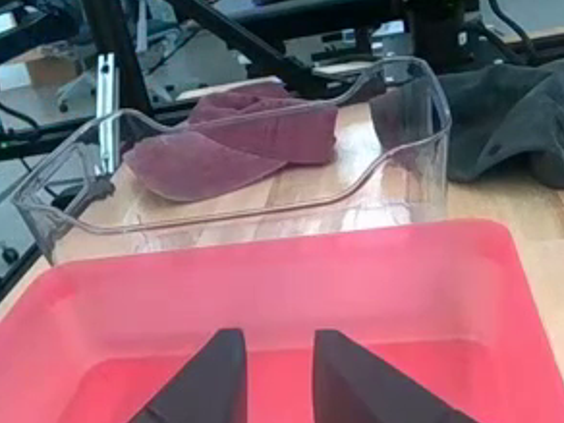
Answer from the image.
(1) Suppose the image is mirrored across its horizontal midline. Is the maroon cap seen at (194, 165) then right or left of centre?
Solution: left
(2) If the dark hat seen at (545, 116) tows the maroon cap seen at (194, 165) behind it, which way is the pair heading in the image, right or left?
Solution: right
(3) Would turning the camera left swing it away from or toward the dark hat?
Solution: away from
